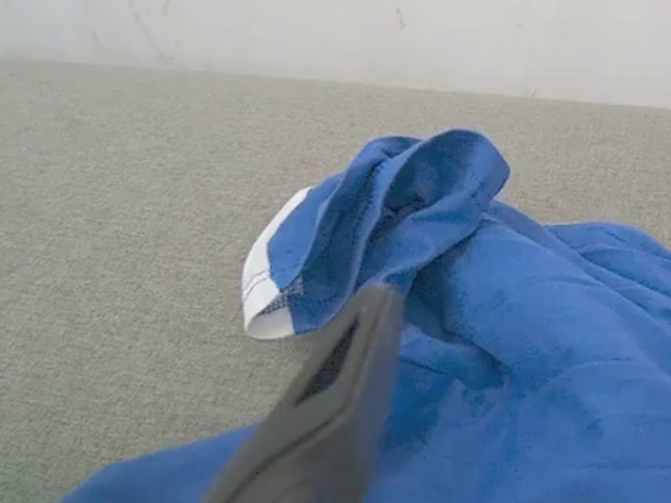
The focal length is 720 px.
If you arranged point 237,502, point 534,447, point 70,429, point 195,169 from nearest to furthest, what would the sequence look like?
point 237,502, point 534,447, point 70,429, point 195,169

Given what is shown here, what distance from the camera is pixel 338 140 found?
1.502 ft

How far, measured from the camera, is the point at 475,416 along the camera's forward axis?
10.71 inches

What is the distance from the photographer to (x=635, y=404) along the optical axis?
0.209m

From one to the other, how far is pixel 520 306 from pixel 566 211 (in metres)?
0.130

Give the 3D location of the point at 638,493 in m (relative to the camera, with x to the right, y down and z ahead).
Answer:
(0.085, 0.071, 0.195)

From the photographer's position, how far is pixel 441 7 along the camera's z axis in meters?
0.622

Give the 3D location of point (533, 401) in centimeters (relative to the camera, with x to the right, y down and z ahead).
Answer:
(6.7, 5.3, 24.2)

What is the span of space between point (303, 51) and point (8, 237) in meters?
0.370

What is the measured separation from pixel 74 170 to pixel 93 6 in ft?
1.235

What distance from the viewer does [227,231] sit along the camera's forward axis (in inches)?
15.41

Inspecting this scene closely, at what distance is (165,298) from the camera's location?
0.358 meters

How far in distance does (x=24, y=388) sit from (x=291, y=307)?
0.380 feet

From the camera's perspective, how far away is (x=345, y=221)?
0.297 m

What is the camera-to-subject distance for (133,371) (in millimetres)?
329

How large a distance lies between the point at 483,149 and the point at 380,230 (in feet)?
0.173

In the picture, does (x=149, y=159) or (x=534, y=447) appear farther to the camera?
(x=149, y=159)

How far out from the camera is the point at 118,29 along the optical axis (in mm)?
782

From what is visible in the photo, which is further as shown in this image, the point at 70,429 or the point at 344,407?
the point at 70,429

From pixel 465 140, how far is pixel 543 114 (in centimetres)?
20.6

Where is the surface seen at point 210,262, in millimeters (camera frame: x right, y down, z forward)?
(-57, 5, 372)

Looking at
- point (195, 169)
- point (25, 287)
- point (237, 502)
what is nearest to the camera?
point (237, 502)

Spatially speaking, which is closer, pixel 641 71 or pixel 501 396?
pixel 501 396
